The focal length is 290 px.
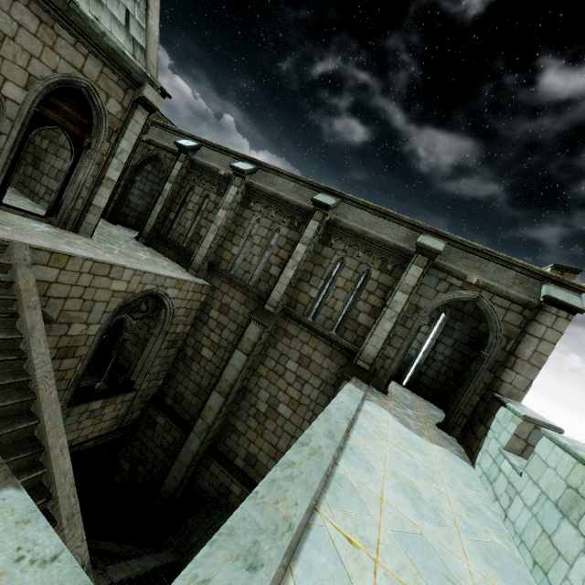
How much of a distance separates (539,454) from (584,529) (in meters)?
1.54

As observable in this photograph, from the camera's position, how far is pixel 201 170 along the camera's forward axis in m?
12.5

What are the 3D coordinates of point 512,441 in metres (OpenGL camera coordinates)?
(4.42, -3.01, -5.89)

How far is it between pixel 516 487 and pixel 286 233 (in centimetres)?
910

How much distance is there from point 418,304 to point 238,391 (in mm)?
6940

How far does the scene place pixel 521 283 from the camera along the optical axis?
8.27 meters

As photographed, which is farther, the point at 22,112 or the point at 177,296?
the point at 177,296

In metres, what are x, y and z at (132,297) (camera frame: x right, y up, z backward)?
(-4.74, -0.15, -8.70)

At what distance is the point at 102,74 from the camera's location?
7.52 metres

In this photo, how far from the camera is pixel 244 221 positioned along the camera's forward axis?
11.6 m

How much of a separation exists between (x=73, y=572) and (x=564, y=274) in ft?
37.8

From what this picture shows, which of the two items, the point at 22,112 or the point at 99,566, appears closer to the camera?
the point at 22,112

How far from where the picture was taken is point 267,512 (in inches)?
99.2

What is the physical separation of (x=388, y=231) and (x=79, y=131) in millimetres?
9307

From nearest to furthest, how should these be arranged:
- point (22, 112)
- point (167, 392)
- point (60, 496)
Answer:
point (60, 496) < point (22, 112) < point (167, 392)

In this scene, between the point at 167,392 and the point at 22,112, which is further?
the point at 167,392

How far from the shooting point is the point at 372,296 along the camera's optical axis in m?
9.67

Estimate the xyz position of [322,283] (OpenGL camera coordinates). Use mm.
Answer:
(1046, 306, -10297)

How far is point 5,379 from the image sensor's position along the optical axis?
15.6 feet

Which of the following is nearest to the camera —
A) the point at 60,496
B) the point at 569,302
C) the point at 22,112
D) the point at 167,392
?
the point at 60,496

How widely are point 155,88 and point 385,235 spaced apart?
8.08m

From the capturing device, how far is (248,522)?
2.33 metres

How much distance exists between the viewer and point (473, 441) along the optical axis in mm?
7367
